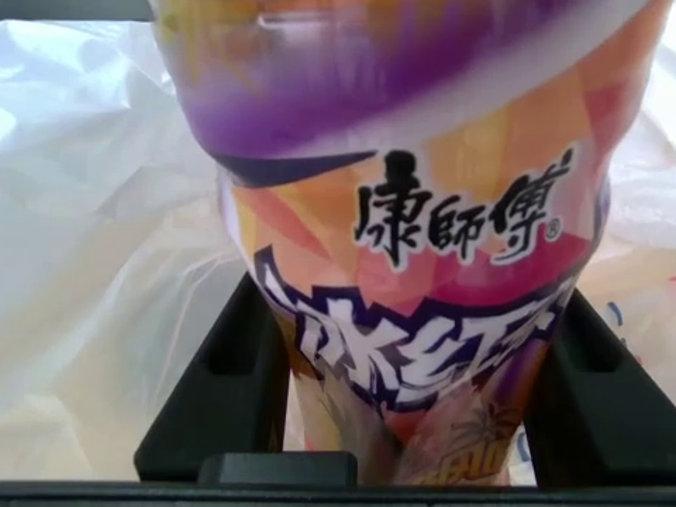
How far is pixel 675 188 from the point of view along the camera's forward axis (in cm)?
14.3

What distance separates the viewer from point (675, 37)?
0.126m

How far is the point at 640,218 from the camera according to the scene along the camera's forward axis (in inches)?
6.01

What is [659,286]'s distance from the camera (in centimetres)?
17.1

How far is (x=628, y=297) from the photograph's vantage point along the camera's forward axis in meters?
0.179

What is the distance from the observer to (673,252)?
0.160 metres

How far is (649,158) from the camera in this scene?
141mm

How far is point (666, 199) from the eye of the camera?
0.478 ft

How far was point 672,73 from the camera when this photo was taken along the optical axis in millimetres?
129
